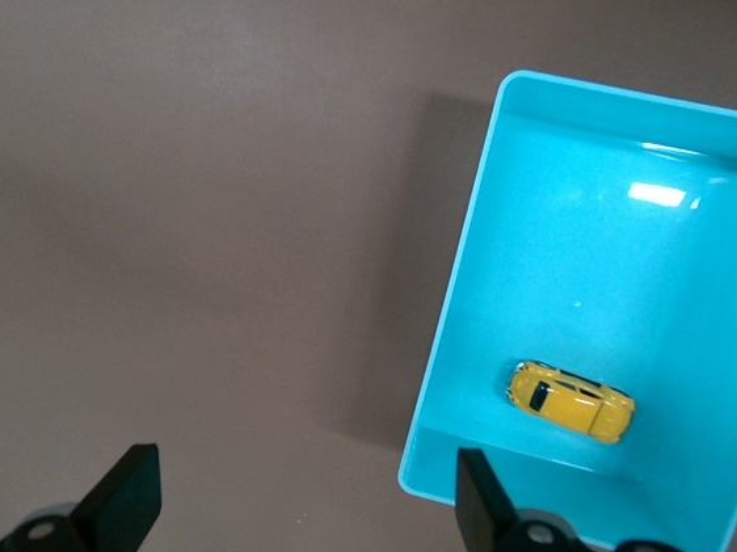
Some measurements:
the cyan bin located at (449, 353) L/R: right
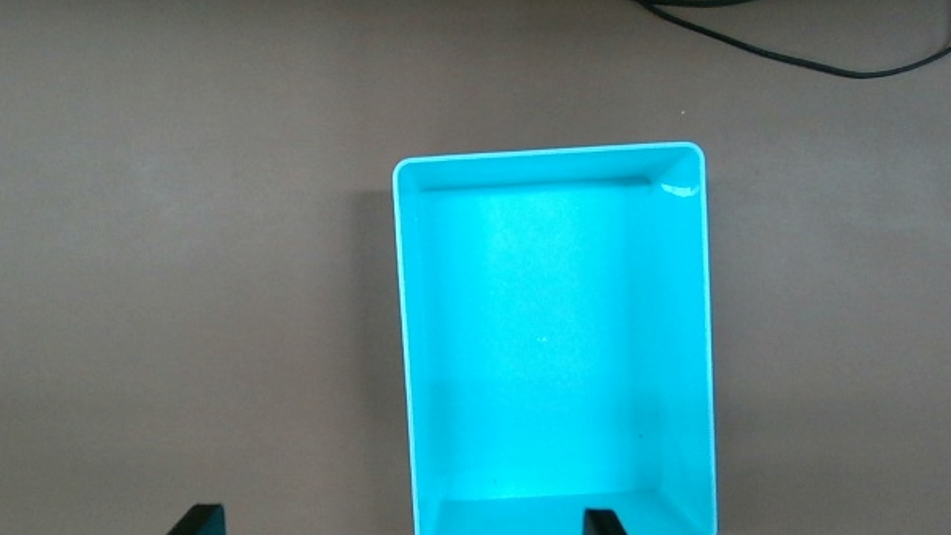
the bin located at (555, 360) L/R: right
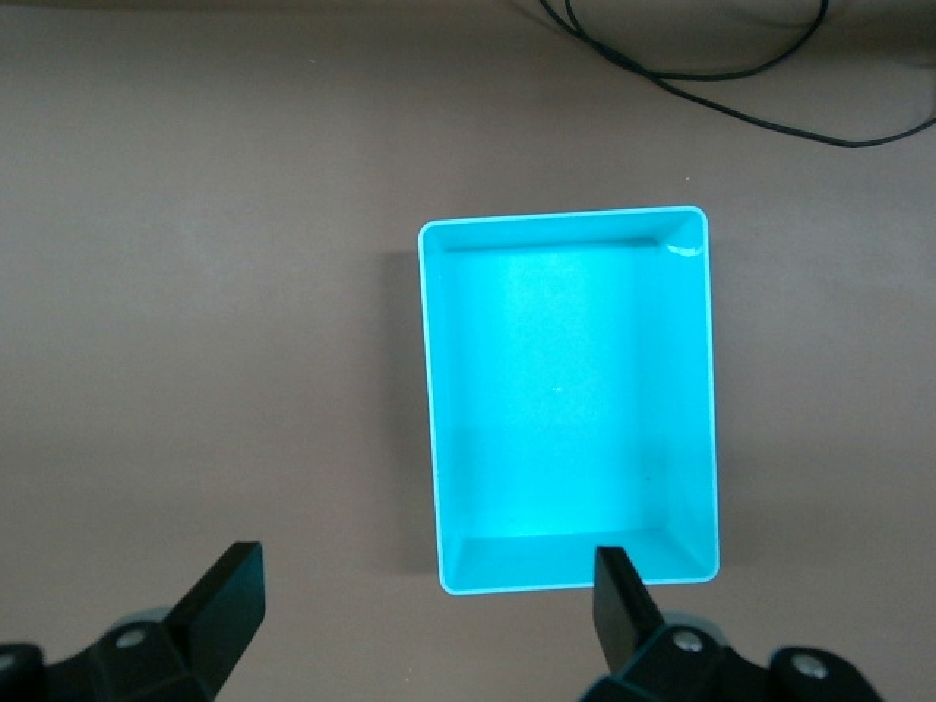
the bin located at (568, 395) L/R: right
